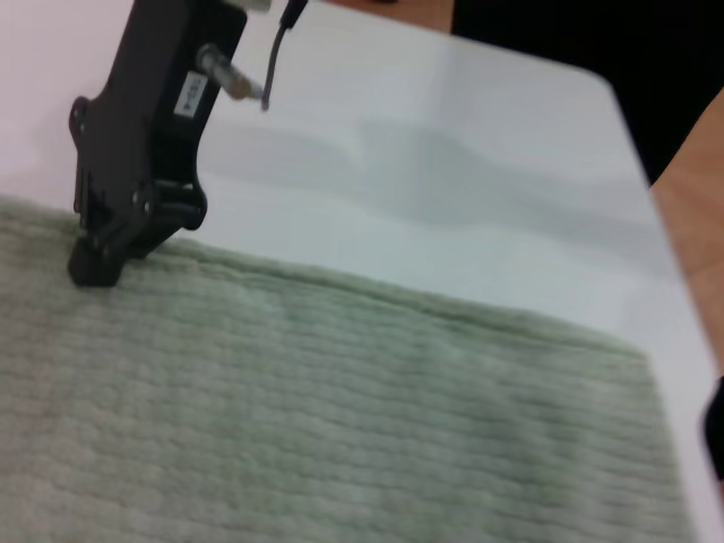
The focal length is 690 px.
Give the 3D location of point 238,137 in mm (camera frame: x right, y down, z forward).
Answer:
(-77, -90, 455)

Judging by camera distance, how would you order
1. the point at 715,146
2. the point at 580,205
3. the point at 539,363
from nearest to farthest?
the point at 539,363
the point at 580,205
the point at 715,146

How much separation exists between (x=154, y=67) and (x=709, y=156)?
1.977 metres

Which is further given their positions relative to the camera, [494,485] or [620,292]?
[620,292]

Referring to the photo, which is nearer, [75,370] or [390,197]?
[75,370]

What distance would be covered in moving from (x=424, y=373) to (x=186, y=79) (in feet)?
0.544

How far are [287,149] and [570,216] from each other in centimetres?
19.6

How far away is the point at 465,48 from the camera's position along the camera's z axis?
650 mm

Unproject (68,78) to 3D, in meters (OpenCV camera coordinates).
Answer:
(-0.191, -0.131, 0.466)

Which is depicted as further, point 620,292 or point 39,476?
point 620,292

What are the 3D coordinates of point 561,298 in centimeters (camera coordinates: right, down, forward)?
(12.0, 1.4, 40.2)

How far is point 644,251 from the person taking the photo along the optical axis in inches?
18.02

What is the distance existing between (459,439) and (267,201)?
0.186m

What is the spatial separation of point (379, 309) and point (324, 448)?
0.088 m

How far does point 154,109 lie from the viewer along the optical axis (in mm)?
268

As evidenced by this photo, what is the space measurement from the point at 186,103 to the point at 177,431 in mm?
130

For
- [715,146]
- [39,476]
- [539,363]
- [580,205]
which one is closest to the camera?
[39,476]

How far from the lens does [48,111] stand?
17.06 inches

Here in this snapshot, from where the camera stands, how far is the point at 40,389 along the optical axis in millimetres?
274

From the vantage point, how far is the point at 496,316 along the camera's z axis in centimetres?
35.6

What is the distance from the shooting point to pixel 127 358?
29.4 cm

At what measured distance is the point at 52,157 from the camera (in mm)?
398

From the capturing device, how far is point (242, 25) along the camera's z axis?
0.270 m
